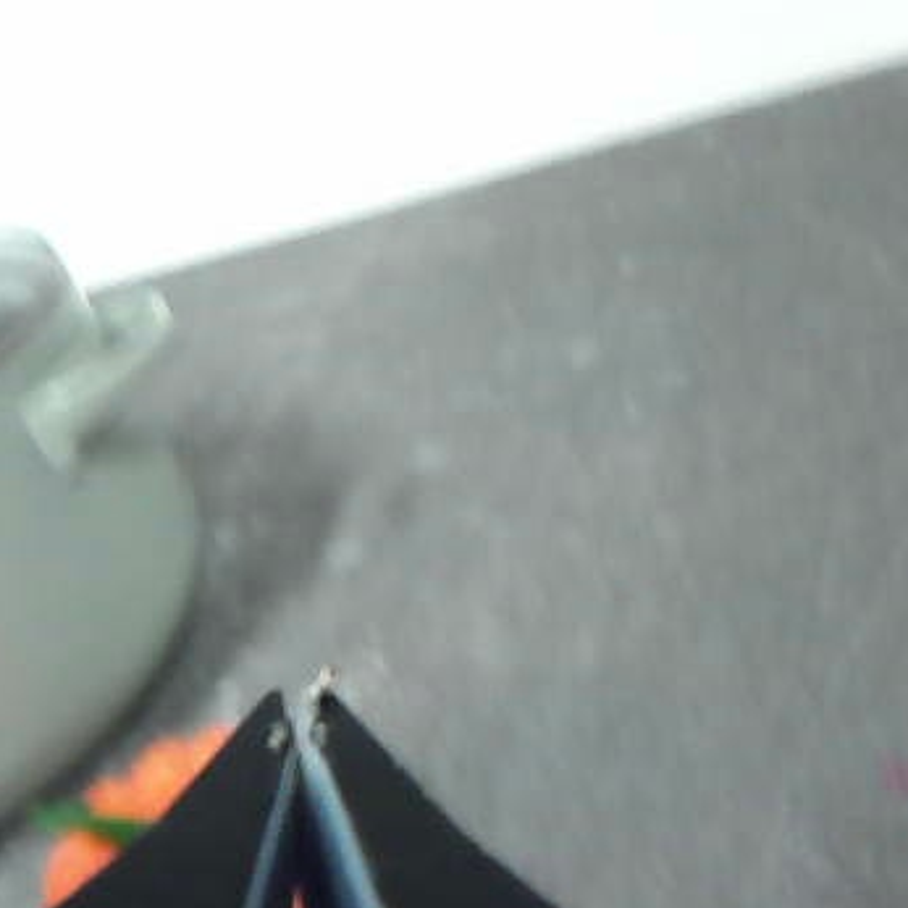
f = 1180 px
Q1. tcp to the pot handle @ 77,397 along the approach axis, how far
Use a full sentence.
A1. The approach depth from the fingertips to the pot handle @ 77,397 is about 22.6 cm.

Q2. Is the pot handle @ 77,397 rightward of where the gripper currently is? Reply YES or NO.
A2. NO

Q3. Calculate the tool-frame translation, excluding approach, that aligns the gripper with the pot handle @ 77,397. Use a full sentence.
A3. The in-plane displacement from the gripper axis to the pot handle @ 77,397 amounts to 6.6 cm left and 2.9 cm down.

